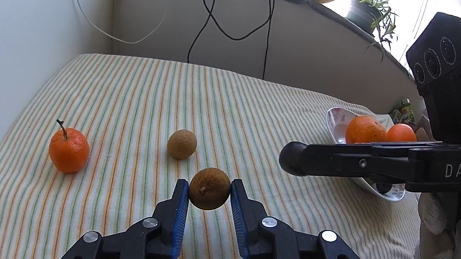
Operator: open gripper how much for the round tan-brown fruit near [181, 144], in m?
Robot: approximately 0.026 meters
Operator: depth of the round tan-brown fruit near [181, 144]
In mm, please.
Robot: approximately 169 millimeters
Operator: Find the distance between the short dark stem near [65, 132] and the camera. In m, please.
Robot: approximately 0.125 meters
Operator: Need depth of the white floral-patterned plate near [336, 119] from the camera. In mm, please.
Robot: approximately 259 millimeters
